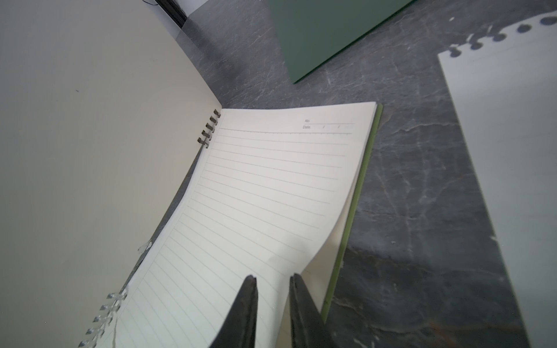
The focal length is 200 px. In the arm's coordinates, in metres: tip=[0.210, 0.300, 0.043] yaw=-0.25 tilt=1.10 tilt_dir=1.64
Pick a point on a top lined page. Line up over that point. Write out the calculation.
Top lined page: at (254, 219)
Where the gripper would land: (302, 287)
Error right in the image: about -0.036 m
Error up in the image: about 0.045 m
Image right, in the arm's axes = (cos(yaw), sin(yaw)) = (cos(-0.25), sin(-0.25)) = (0.969, -0.247)
Image up, in the arm's axes = (-sin(yaw), cos(yaw)) = (0.247, 0.969)
Move = error right * image right + error up * image up = -0.036 * (0.969, -0.247) + 0.045 * (0.247, 0.969) = (-0.024, 0.052) m
Goal = tip + move = (0.210, 0.300) + (-0.024, 0.052) = (0.186, 0.352) m
Length of the move = sqrt((-0.024)^2 + 0.052^2) = 0.057 m
Lined up before the move (within 0.02 m)? 0.057 >= 0.02, so no
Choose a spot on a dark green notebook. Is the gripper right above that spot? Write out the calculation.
Dark green notebook: at (316, 27)
Where the gripper would land: (302, 287)
Error right in the image: about 0.040 m
Error up in the image: about 0.234 m
Image right, in the arm's axes = (cos(yaw), sin(yaw)) = (cos(-0.25), sin(-0.25)) = (0.969, -0.247)
Image up, in the arm's axes = (-sin(yaw), cos(yaw)) = (0.247, 0.969)
Move = error right * image right + error up * image up = 0.040 * (0.969, -0.247) + 0.234 * (0.247, 0.969) = (0.097, 0.217) m
Goal = tip + move = (0.210, 0.300) + (0.097, 0.217) = (0.307, 0.517) m
Length of the move = sqrt(0.097^2 + 0.217^2) = 0.238 m
Lined up (within 0.02 m)? 0.238 >= 0.02, so no
